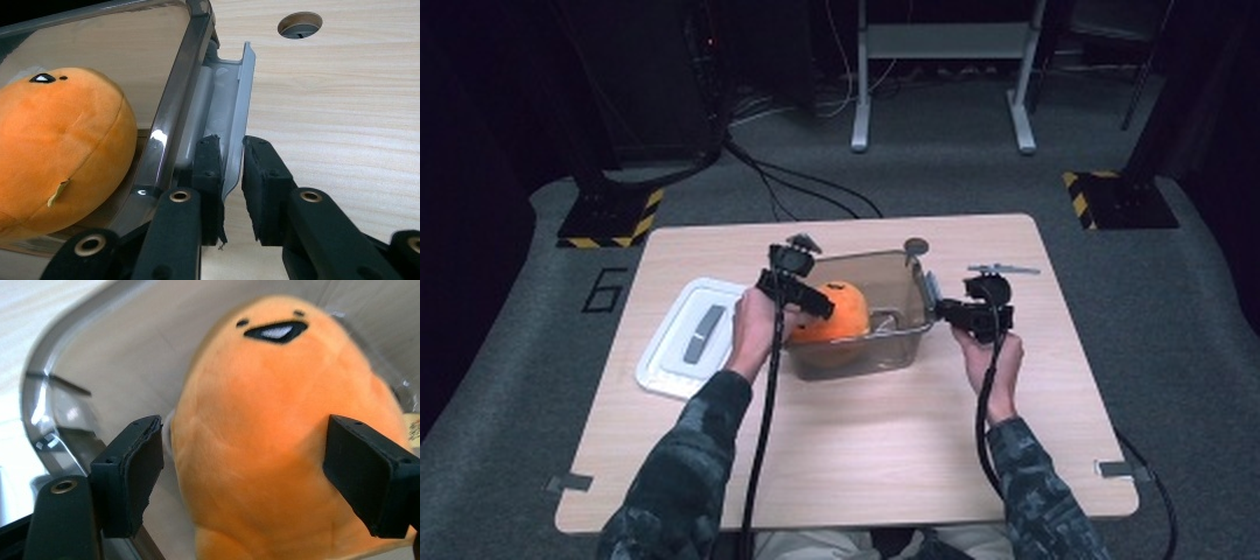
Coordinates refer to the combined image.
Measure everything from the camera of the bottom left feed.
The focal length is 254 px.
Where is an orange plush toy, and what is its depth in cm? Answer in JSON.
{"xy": [285, 438], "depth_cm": 9.1}
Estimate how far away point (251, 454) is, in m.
0.093
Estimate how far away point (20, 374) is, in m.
0.221
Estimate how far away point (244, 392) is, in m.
0.094
